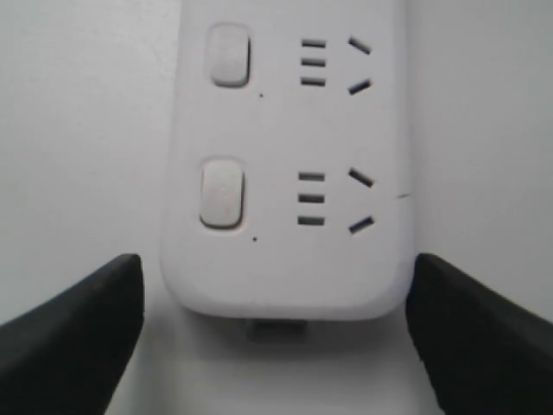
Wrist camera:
1. For a straight-on approach to the power strip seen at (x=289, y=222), what lateral and vertical repositioning does the gripper need first (centimeters)?
Right: 0.2 centimetres, up: 2.2 centimetres
2. For a straight-on approach to the switch seen at (x=229, y=39), what lateral and vertical repositioning does the gripper need first (centimeters)?
Left: 1.5 centimetres, up: 6.9 centimetres
